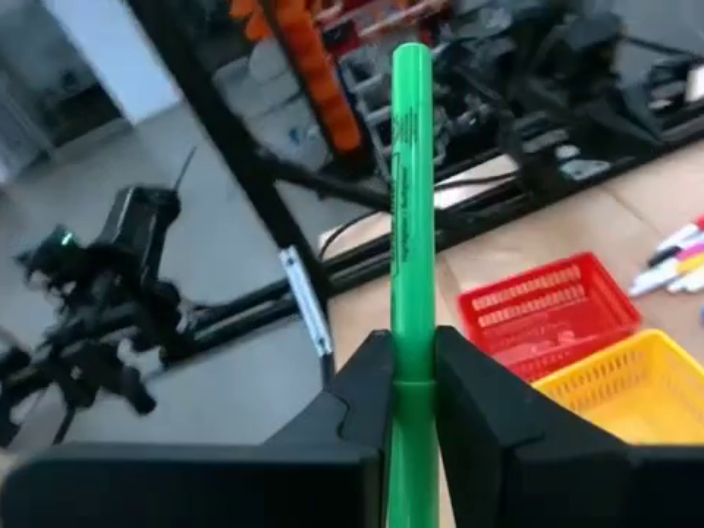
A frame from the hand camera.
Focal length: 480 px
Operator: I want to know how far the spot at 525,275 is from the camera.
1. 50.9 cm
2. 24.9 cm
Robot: 1
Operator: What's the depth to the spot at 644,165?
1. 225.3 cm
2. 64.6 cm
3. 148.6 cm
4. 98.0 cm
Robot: 2
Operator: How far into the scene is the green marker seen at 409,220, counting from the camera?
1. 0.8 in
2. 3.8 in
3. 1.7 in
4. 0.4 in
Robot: 2
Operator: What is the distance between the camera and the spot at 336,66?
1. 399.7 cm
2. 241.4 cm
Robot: 2
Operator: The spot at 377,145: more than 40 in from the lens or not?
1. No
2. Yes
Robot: 2
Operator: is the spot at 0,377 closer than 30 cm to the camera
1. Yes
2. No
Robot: 2
